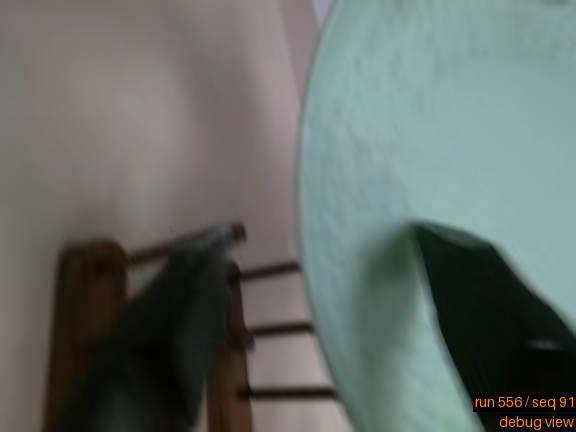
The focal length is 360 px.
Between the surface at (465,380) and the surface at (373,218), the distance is 1.7 in.
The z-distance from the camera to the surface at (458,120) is 4.7 in.
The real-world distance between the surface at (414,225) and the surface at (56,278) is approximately 6.0 in.
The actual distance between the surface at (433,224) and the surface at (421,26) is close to 2.4 in.
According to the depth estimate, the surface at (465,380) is 2.9 in from the camera.
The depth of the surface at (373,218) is 3.8 in.
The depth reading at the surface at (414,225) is 4.1 in.
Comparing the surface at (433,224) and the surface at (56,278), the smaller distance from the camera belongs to the surface at (433,224).
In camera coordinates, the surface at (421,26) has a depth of 4.2 in.
